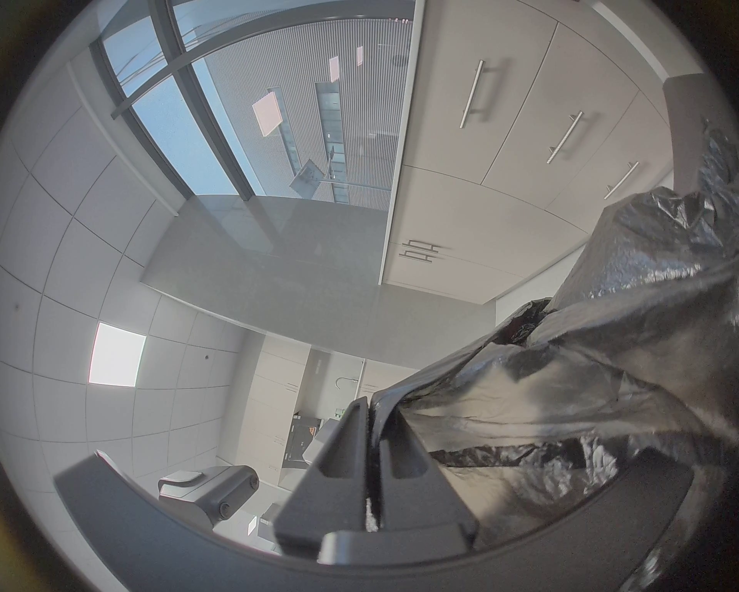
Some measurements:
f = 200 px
Find the distance between pixel <413, 328> and the camera.
A) 91.5 in
B) 20.4 in
C) 9.7 in
D) 43.2 in
Answer: D) 43.2 in
distance camera pixel <345, 387>
A) 208.4 in
B) 97.8 in
C) 444.4 in
Answer: B) 97.8 in
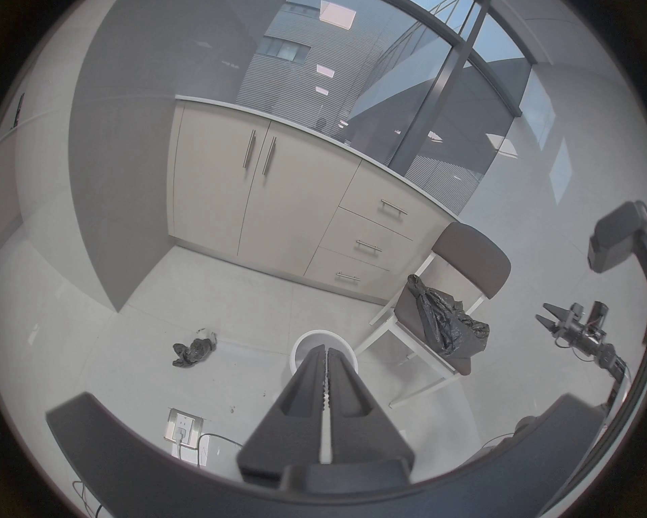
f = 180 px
Find the distance between pixel <369, 350> and the camera.
A) 35.3 in
B) 72.2 in
Answer: A) 35.3 in
distance camera pixel <234, 346>
A) 24.6 in
B) 12.7 in
Answer: A) 24.6 in
